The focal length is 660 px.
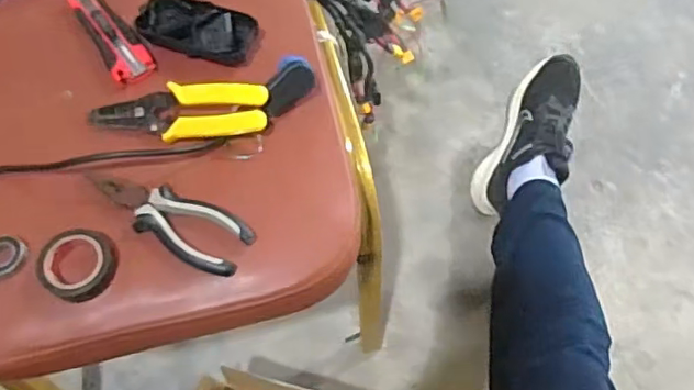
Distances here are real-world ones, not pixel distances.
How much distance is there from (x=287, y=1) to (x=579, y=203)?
23.72 inches

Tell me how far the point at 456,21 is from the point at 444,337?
1.934 ft

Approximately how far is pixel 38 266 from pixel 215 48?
0.243m

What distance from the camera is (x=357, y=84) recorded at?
32.47 inches

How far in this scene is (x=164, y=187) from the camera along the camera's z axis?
1.791 feet

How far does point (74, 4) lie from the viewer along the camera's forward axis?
63.5 cm

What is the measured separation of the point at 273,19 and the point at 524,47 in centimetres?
67.4

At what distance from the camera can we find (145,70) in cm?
60.5

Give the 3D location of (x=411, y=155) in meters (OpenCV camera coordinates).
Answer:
(0.108, -0.066, 1.097)

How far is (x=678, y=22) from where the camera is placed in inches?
45.30

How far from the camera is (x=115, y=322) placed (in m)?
0.513

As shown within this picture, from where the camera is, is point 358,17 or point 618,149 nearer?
point 358,17

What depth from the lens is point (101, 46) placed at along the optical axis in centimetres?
61.1

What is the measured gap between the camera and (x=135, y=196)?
0.546 meters

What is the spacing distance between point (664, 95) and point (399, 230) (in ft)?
1.724

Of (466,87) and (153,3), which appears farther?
(466,87)

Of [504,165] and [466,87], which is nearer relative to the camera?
[504,165]

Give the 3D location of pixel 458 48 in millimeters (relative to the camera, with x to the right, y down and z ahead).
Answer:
(197, -258, 1154)

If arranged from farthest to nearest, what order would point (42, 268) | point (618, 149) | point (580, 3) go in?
point (580, 3) > point (618, 149) > point (42, 268)

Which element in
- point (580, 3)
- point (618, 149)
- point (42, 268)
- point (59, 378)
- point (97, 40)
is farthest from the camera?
point (580, 3)

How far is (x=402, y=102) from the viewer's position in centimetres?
112.5

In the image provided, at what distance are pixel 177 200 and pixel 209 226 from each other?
0.034 metres

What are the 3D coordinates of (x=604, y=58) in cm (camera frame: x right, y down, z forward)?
(44.8, -23.7, 113.1)
